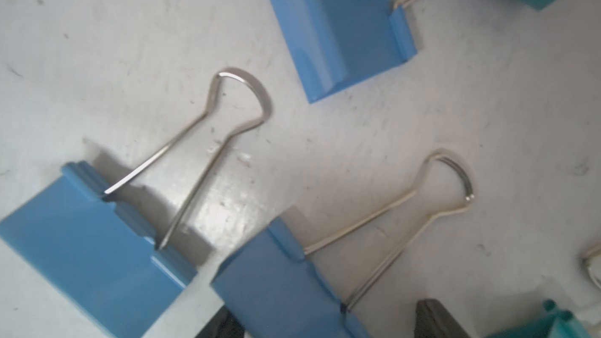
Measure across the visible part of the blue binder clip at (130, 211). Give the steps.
True span ≈ 8.0 cm
Edges: (60, 290), (252, 76)
Span in pixels = √((252 - 60)² + (290 - 76)²) = 288 px
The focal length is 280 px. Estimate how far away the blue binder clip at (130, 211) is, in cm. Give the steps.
Depth = focal length × true span / span in pixels = 280 × 8.0 / 288 = 7.8 cm
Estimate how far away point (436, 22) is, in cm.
8.2
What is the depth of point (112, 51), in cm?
8.7
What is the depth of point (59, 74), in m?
0.09
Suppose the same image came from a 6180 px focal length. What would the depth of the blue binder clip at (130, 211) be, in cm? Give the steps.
Depth = focal length × true span / span in pixels = 6180 × 8.0 / 288 = 171.7 cm
